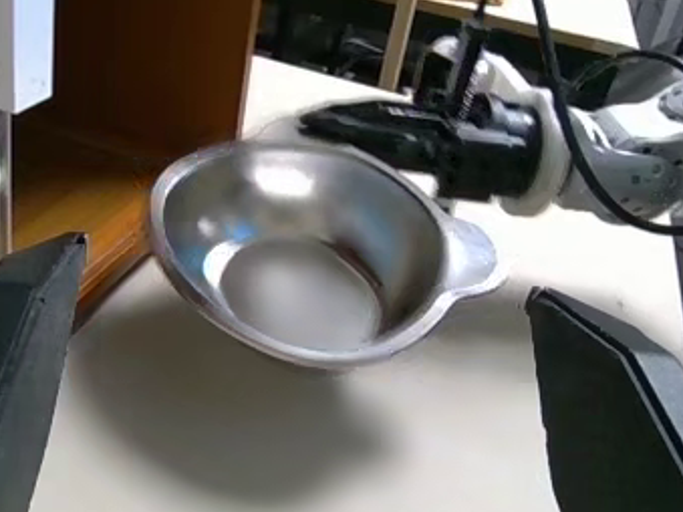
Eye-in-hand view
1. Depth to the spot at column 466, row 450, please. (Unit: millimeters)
343
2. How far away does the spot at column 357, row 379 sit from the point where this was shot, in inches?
14.5
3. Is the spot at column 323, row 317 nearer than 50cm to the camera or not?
Yes
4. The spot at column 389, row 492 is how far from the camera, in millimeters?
314
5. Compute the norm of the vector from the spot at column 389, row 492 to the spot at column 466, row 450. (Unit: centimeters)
4.6
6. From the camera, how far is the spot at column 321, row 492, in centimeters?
30.7
